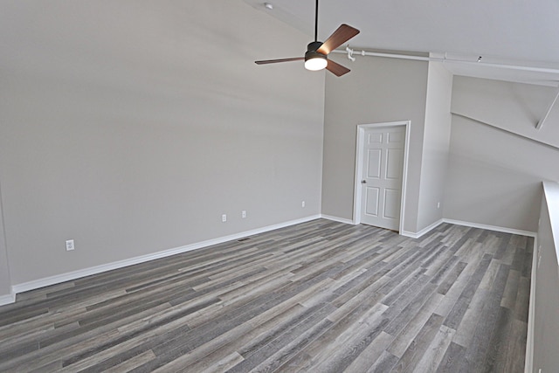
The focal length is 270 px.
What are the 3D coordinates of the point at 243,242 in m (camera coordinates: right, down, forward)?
(-0.62, 0.96, 4.56)

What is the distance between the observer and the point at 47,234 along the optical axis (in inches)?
117

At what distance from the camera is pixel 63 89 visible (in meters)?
2.96

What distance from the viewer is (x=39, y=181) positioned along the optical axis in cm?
289

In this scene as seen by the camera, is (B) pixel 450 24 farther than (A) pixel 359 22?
No

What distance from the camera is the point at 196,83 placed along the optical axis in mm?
4016

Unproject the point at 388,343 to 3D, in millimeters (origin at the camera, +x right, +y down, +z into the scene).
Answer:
(880, 1272, 2158)

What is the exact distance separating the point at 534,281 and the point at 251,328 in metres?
3.22

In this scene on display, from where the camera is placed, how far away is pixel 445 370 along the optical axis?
190 centimetres

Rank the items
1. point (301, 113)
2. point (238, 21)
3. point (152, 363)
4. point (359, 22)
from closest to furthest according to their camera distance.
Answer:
point (152, 363) → point (359, 22) → point (238, 21) → point (301, 113)

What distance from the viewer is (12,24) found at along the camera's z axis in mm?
2643

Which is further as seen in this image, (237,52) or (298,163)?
(298,163)

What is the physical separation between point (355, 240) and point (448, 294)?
1.89 metres

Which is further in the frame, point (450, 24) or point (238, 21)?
point (238, 21)

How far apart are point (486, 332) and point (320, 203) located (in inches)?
168

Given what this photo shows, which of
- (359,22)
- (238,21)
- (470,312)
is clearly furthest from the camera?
(238,21)

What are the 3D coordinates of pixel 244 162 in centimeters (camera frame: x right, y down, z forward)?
(-61, -44, 475)

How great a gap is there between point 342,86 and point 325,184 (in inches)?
87.9

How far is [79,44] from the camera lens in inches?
118

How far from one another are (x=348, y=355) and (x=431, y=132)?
440 centimetres

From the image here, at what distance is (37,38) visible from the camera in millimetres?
2773

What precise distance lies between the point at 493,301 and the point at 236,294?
2.71 m

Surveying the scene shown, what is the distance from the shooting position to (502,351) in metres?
2.09
